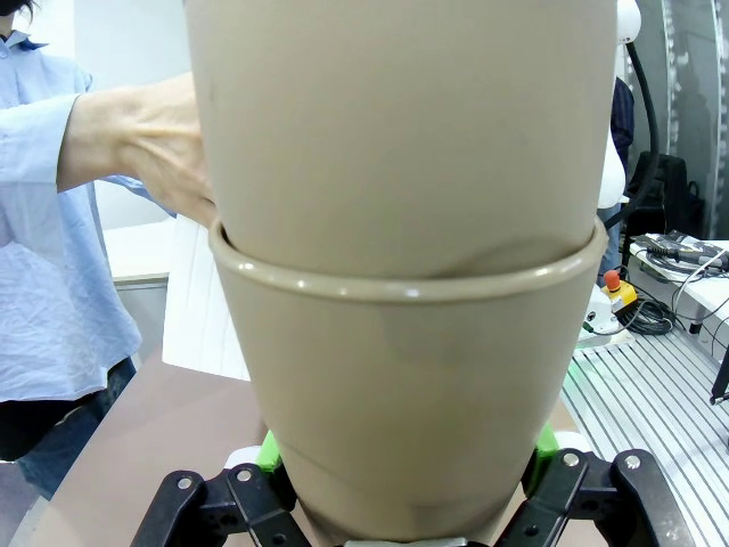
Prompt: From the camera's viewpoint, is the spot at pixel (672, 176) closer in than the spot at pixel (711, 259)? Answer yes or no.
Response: no

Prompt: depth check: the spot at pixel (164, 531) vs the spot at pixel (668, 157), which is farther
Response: the spot at pixel (668, 157)

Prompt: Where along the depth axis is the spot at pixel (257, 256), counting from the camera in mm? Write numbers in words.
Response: sixty-nine millimetres

